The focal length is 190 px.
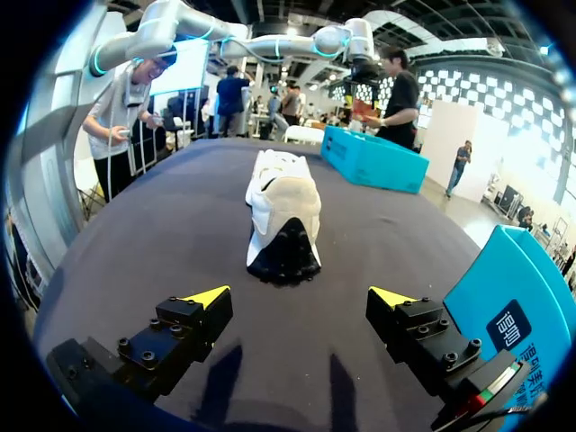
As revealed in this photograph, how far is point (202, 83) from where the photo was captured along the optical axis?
1380 mm

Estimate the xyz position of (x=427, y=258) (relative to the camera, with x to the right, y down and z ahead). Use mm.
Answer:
(236, 70, 292)

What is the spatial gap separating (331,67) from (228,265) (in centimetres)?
774.3

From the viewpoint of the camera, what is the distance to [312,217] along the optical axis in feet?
0.65

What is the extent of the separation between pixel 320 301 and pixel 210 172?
1.477 feet

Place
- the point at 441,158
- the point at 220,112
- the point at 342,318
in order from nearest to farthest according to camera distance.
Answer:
the point at 342,318 < the point at 220,112 < the point at 441,158

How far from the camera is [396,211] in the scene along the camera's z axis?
437mm

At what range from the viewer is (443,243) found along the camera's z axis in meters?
0.34

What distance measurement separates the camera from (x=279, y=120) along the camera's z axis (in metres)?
3.27

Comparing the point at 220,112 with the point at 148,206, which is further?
the point at 220,112

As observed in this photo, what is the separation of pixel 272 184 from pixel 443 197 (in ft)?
15.61

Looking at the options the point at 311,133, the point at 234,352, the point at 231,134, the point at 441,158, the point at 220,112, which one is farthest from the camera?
the point at 441,158

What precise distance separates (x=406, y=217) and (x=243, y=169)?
1.516 ft

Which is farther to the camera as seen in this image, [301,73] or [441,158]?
[301,73]

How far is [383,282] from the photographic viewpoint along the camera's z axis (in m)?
0.24

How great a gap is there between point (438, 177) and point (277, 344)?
19.542 ft

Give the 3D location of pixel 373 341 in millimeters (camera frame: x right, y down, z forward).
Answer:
(78, 127, 160)

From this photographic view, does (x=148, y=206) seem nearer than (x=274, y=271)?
No

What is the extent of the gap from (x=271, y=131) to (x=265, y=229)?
400.5cm

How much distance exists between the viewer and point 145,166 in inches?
83.05

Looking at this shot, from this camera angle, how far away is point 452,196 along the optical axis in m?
3.80

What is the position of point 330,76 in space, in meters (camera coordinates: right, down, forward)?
(1.134, -5.437, 5.565)

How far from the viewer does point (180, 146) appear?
3.06 meters
